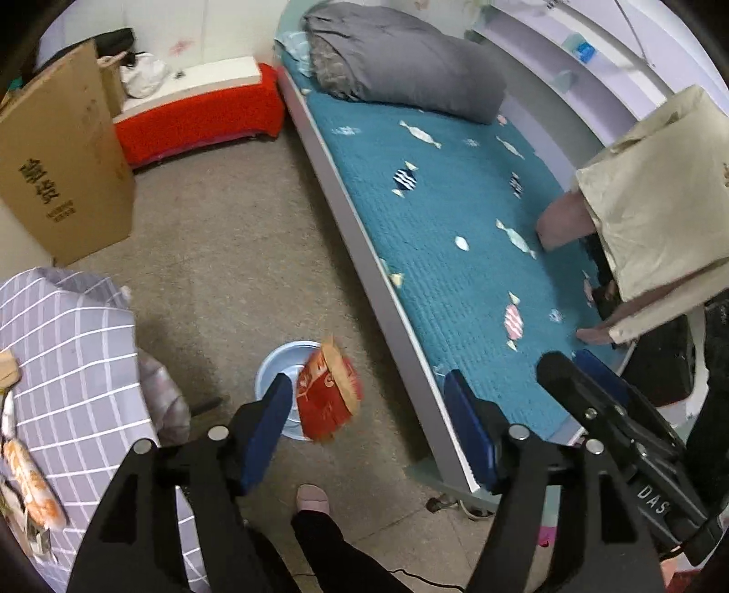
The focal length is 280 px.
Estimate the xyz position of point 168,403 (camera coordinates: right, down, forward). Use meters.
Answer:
(-0.226, 0.112, 0.244)

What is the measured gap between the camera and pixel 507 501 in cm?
5.0

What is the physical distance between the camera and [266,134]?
1.201 m

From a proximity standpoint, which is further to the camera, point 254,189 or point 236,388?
point 254,189

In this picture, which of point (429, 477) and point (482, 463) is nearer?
point (482, 463)

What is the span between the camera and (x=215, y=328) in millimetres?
854

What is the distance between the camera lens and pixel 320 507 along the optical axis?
0.705m

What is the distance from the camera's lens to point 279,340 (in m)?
0.910

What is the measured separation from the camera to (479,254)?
0.721 metres

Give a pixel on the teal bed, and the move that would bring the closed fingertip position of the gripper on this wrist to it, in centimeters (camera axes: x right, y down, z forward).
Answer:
(455, 237), offset (23.9, -21.5, 58.7)

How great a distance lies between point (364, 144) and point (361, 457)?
3.305 feet

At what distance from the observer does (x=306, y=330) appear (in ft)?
3.107

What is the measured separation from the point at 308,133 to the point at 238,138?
0.553m

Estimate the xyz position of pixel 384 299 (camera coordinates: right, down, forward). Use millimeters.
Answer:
(40, -12, 668)

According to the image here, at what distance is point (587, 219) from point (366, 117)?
773mm

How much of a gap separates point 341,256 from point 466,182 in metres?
0.545

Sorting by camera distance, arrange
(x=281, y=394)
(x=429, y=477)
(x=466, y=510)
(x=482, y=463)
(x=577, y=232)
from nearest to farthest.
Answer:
(x=482, y=463) < (x=281, y=394) < (x=577, y=232) < (x=429, y=477) < (x=466, y=510)

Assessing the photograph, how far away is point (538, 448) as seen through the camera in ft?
0.214
